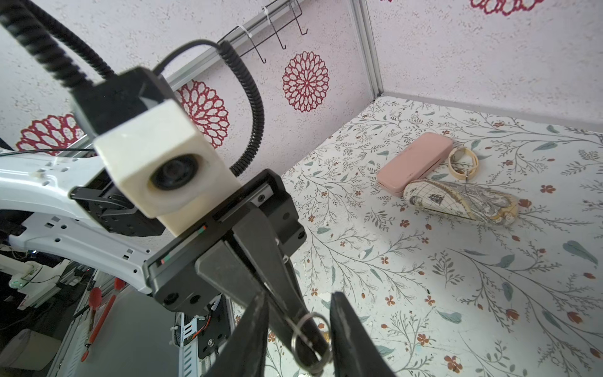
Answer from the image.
The lateral correction needed for the pink case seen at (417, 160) is to the right.
The distance between the camera and the pink case comes out to 446 mm.
